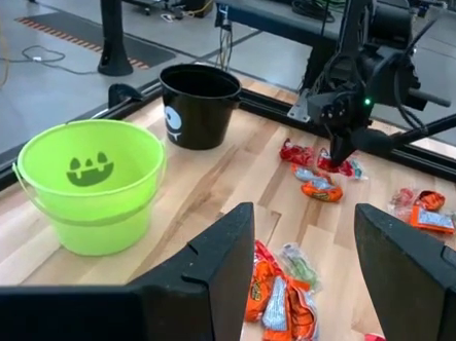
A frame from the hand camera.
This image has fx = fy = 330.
How much more must the gripper move forward for its fingers to be level with the green bucket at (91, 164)?
(A) 239.4 centimetres
(B) 122.8 centimetres
(C) 32.3 centimetres
(D) 63.0 centimetres
Answer: C
How far must I translate sideways so my jaws align with the green bucket?
(A) 26.2 centimetres left
(B) 26.2 centimetres right
Answer: A
